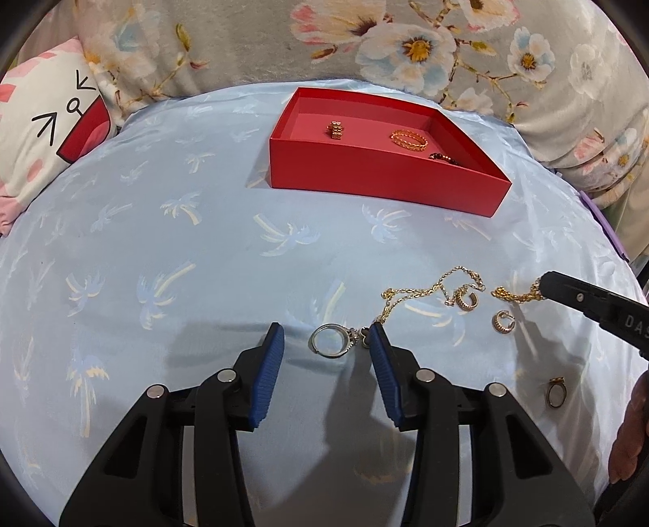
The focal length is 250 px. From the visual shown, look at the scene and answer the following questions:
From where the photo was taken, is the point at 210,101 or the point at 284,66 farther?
the point at 284,66

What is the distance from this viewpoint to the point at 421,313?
5.79 inches

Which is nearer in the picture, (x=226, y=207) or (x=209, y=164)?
(x=226, y=207)

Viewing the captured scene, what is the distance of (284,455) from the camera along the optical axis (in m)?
0.09

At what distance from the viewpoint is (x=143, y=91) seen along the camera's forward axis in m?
0.35

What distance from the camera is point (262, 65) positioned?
382 millimetres

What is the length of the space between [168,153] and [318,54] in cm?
35.7

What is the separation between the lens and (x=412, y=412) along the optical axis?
63 mm

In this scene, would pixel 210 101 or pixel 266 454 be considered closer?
pixel 266 454

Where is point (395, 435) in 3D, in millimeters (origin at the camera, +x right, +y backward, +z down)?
(35, -98, 85)

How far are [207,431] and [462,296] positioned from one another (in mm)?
171

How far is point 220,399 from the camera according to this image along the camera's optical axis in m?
0.06

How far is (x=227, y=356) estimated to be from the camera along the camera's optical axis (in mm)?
116

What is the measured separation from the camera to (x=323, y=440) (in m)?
0.10

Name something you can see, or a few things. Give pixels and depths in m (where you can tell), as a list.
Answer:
- gold charm (336, 131): 0.298 m
- floral blanket (406, 41)
- gold chain necklace (422, 293)
- pink cartoon pillow (45, 134)
- gold band (409, 140)
- red tray (381, 178): 0.208 m

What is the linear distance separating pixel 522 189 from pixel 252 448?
1.570 ft

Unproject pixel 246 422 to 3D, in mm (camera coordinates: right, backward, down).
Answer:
(-24, -62, 49)

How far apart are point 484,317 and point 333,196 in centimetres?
15.9
